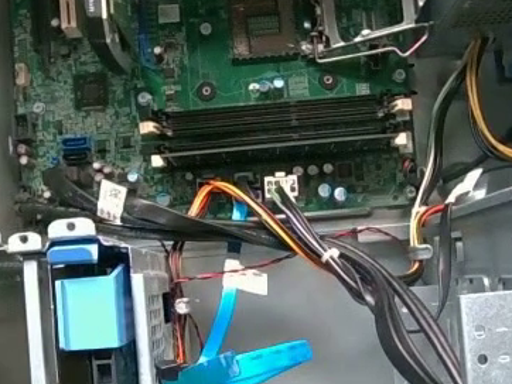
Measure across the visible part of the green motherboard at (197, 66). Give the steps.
Real size ~ 24.4 cm
Opposite edges: (16, 66), (409, 66)
Apparent size = 409 - 16 = 393 px
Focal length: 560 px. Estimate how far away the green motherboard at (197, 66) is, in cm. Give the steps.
Depth = focal length * real size / apparent size = 560 * 24.4 / 393 = 34.8 cm
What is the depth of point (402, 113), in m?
0.34
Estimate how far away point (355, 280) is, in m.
0.28
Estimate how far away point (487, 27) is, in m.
0.32
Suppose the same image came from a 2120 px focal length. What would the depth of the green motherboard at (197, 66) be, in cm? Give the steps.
Depth = focal length * real size / apparent size = 2120 * 24.4 / 393 = 131.6 cm
